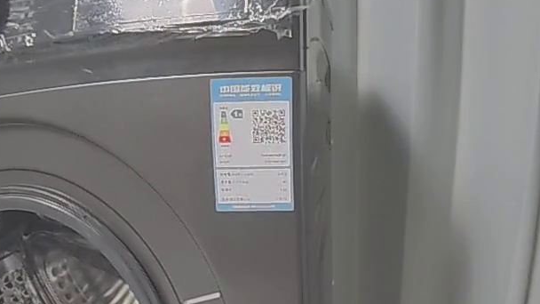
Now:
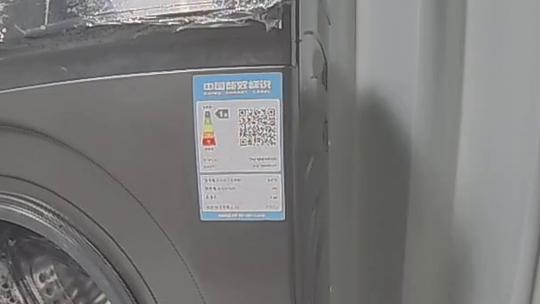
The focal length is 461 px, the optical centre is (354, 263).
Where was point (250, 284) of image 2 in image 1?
[261, 273]
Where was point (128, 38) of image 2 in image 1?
[150, 44]
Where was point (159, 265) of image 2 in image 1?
[176, 252]
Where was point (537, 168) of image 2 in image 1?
[532, 167]
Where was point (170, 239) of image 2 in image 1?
[188, 228]
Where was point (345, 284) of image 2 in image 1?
[347, 278]
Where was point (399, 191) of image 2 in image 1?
[399, 189]
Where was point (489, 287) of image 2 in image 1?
[486, 282]
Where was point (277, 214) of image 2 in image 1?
[286, 206]
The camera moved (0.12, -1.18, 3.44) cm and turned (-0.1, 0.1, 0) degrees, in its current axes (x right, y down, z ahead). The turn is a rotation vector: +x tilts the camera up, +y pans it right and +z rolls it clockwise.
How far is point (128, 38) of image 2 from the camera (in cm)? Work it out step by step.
In image 1: (150, 44)
Lens distortion: too large to triangulate
Depth ~ 29.7 cm
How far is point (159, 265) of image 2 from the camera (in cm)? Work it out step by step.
In image 1: (176, 252)
Lens distortion: too large to triangulate
Depth ~ 36.8 cm
